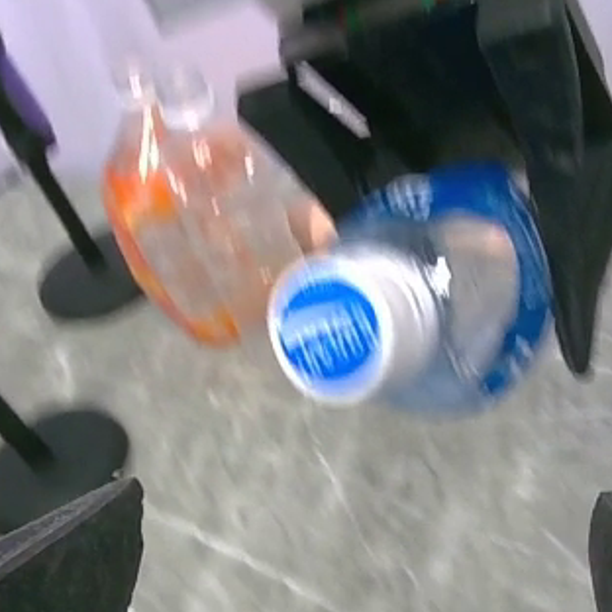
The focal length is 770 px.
Q1. If this image were split down the middle into two tiles, which tile would hold the bottle at (x=422, y=312), left or right?
A1. right

Q2. Would the bottle at (x=422, y=312) slide through a gap that the white cap at (x=352, y=312) only barely fits through?
A2. no

